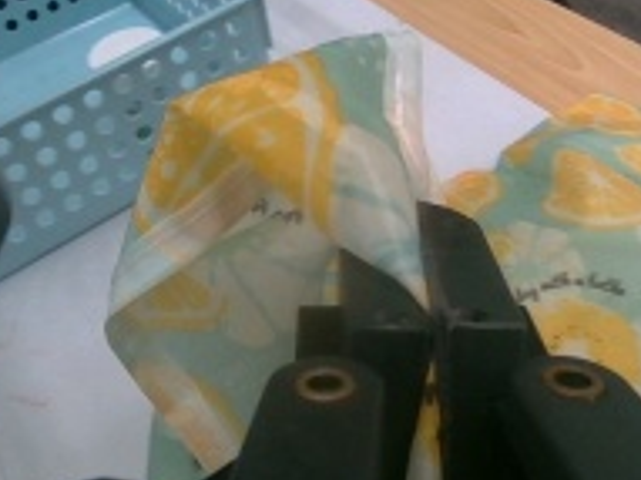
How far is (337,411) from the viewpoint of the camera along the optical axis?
0.068 meters

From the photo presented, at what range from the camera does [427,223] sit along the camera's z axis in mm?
105

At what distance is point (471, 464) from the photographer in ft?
0.258

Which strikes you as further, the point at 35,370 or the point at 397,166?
the point at 35,370

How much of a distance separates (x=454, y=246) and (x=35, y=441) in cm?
25.0

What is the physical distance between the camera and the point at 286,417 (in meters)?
0.068

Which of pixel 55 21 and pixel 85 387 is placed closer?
pixel 85 387

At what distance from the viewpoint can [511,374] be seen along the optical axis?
0.254 ft

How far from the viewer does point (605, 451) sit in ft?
0.202

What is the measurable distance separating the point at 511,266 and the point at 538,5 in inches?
10.36

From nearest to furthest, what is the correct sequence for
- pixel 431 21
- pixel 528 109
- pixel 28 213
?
pixel 28 213 < pixel 528 109 < pixel 431 21

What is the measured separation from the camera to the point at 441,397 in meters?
0.081

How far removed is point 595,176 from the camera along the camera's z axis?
11.31 inches

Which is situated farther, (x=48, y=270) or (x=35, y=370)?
(x=48, y=270)

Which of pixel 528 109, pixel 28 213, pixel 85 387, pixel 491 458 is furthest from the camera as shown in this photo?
pixel 528 109

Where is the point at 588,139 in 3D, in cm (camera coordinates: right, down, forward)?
(11.7, -4.4, 31.4)

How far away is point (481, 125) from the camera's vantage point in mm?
375

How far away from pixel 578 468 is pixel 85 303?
0.306 meters

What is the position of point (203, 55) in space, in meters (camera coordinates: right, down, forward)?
(-0.055, -0.087, 0.342)

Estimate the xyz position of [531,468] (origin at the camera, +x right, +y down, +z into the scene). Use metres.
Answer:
(0.019, 0.021, 0.066)

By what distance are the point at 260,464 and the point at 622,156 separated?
0.936 feet

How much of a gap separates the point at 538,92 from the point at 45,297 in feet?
0.930
